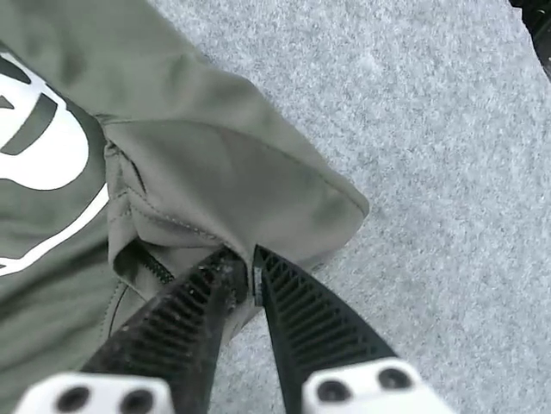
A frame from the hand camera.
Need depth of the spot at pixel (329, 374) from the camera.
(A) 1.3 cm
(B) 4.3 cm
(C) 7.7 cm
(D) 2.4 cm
(C)

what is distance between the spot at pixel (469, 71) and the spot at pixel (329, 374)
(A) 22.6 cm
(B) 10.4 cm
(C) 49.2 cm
(A)

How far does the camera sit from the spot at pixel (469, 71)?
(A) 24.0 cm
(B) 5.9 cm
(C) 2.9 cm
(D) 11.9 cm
(A)

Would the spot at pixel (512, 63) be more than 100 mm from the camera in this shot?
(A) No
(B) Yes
(B)

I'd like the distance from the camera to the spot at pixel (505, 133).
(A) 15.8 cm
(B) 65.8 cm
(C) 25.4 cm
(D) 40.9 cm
(C)

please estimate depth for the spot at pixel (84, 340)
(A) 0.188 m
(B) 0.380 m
(A)

